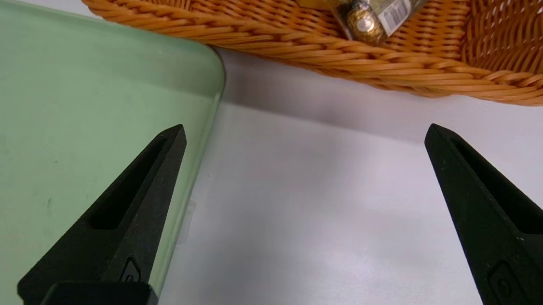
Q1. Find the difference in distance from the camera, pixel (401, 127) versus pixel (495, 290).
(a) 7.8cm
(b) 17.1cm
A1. (b)

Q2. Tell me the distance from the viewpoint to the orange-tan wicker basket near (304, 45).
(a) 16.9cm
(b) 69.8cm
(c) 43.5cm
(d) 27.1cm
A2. (a)

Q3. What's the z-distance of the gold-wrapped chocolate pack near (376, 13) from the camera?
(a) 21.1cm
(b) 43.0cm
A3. (a)

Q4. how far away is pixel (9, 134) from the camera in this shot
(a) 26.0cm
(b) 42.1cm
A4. (a)

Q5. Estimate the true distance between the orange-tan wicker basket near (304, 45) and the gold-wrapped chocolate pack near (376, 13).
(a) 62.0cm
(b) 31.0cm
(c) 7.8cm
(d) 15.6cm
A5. (c)

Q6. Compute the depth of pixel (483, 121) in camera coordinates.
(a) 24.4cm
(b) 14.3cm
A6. (a)

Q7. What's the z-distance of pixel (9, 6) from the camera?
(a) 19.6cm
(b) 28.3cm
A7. (b)

